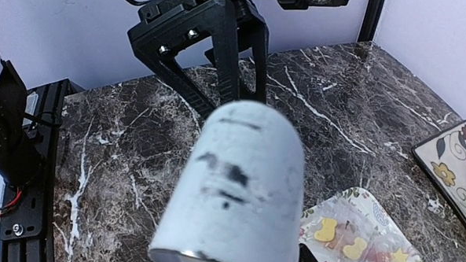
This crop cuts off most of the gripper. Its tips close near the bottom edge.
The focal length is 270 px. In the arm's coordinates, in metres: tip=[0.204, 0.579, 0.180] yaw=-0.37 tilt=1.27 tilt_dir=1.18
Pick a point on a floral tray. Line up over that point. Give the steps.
Floral tray: at (449, 156)
Spot straight below the gripper: (243, 256)
Offset right in the picture ≈ 0.340 m
Offset up in the picture ≈ 0.176 m
Picture right, in the arm's axes = (cos(yaw), sin(yaw)) = (cos(-0.37), sin(-0.37)) = (0.932, -0.362)
Picture up, in the arm's axes = (-sin(yaw), cos(yaw)) = (0.362, 0.932)
Move = offset right × picture right + offset up × picture up = 0.340 × (0.932, -0.362) + 0.176 × (0.362, 0.932) = (0.381, 0.041) m
Target = tip + move = (0.204, 0.579) + (0.381, 0.041) = (0.585, 0.620) m
Length of the move = √(0.381² + 0.041²) = 0.383 m
Lined up to begin with (within 0.02 m)? 0.383 ≥ 0.02, so no
